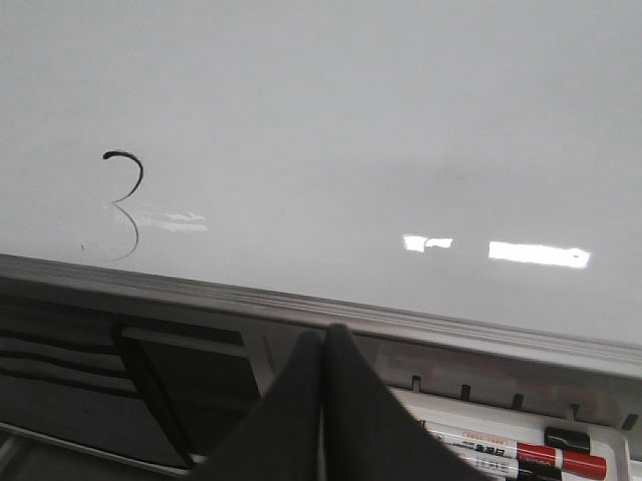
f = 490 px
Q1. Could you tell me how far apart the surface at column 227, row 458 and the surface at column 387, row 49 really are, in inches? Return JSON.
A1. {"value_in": 10.8}

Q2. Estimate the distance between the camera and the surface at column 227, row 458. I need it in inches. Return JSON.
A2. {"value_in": 2.6}

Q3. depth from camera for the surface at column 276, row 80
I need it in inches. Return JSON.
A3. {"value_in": 12.5}

